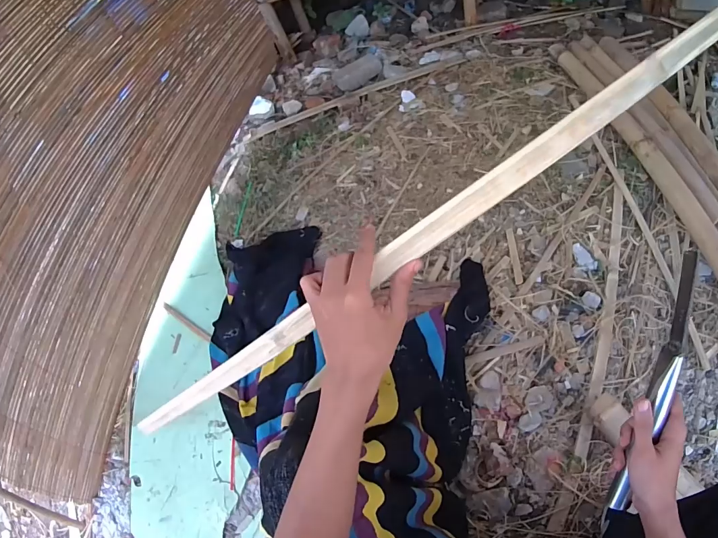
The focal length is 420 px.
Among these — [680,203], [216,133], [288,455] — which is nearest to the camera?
[288,455]

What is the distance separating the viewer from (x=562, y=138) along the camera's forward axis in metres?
0.309

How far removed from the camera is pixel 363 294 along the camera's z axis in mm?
343

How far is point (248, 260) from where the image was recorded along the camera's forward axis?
47.20 inches

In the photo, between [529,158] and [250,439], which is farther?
[250,439]

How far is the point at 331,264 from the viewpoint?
1.262ft

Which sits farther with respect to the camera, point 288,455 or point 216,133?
point 216,133

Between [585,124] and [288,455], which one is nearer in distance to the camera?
[585,124]

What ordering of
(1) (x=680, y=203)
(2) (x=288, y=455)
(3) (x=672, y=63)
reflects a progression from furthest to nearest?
(1) (x=680, y=203) > (2) (x=288, y=455) > (3) (x=672, y=63)

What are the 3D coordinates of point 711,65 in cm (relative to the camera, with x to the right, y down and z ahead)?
(147.2, -83.2, 110.1)

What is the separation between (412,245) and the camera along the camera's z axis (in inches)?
14.52

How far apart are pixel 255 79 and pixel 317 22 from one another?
0.977 metres

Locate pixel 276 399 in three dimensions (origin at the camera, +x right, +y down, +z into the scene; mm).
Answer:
(-210, 327, 988)

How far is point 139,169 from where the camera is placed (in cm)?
115.6

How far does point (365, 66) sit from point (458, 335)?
1359mm

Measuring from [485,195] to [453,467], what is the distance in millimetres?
626

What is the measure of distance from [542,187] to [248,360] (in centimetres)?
97.6

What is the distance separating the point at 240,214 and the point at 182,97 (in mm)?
475

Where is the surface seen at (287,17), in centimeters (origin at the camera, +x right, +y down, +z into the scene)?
(-44.8, -143.5, 205.1)

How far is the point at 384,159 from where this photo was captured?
1.367 meters

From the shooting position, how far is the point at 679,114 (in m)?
0.953

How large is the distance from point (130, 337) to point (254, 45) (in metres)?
1.275

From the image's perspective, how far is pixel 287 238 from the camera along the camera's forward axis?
1.303 meters
